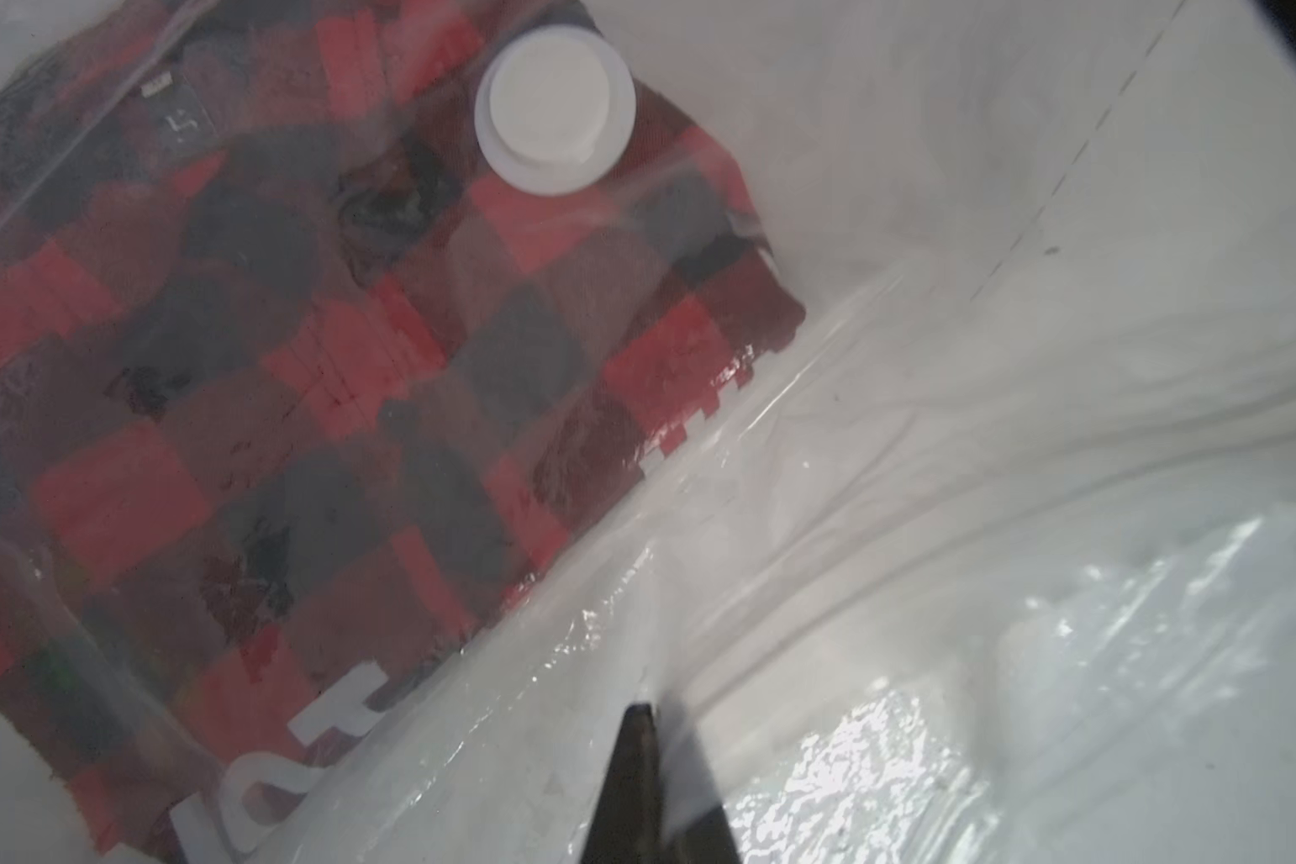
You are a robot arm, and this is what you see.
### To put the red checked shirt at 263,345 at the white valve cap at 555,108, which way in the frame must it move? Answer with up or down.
up

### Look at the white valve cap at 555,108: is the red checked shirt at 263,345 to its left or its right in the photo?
left

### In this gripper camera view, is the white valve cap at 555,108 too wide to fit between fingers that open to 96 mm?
no

